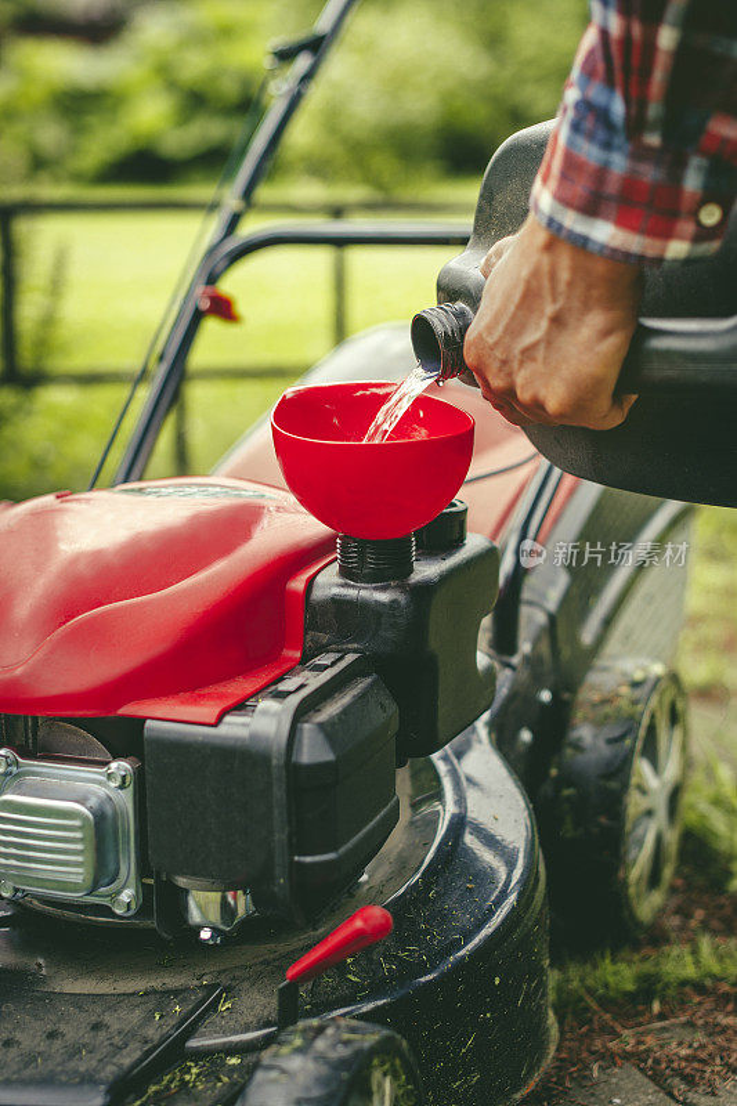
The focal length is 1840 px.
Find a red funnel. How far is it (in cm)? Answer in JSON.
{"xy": [369, 466], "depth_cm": 104.7}
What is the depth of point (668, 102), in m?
0.966
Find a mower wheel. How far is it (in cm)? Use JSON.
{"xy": [616, 803], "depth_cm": 147.5}
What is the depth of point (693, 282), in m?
1.043
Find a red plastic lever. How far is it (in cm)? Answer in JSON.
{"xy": [343, 943], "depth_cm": 105.8}
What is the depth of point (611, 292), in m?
1.012
